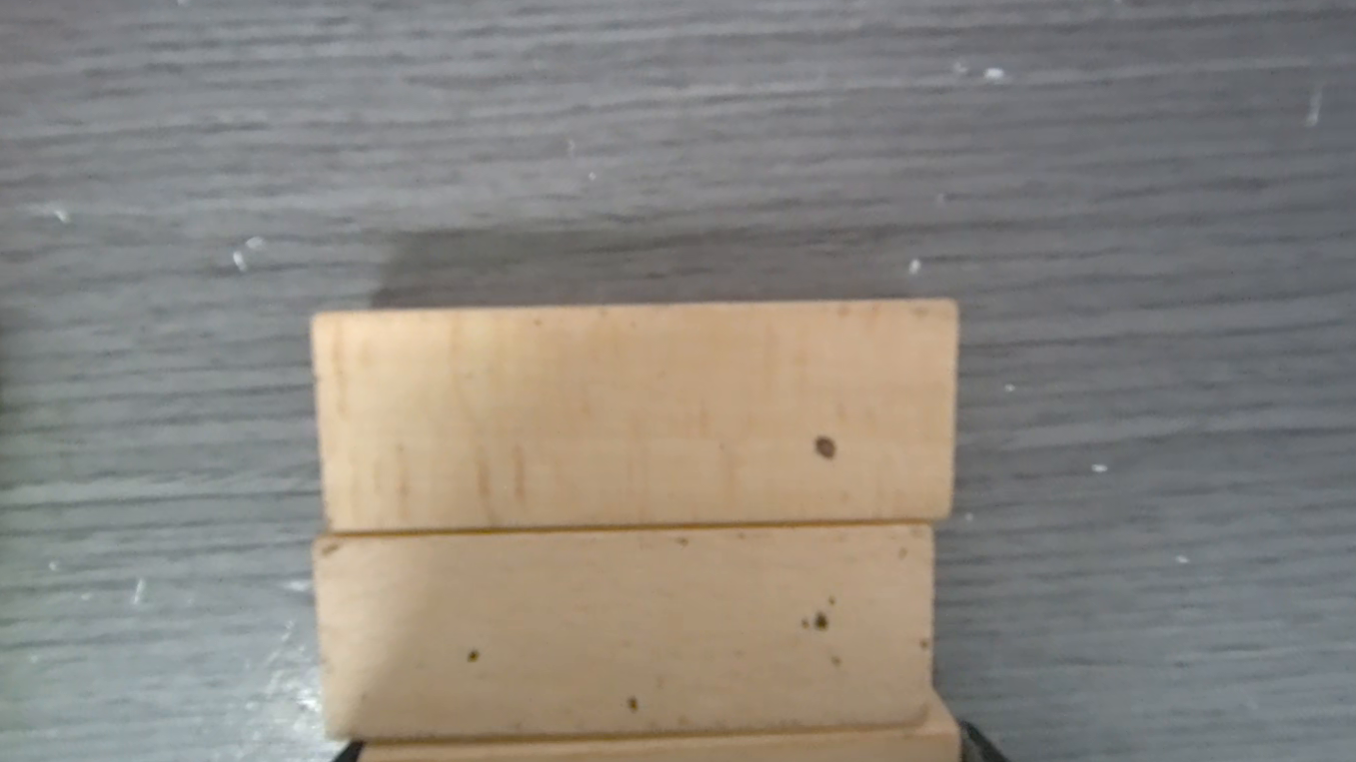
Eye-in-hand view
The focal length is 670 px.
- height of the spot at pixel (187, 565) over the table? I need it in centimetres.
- The spot at pixel (187, 565) is 0.0 cm above the table.
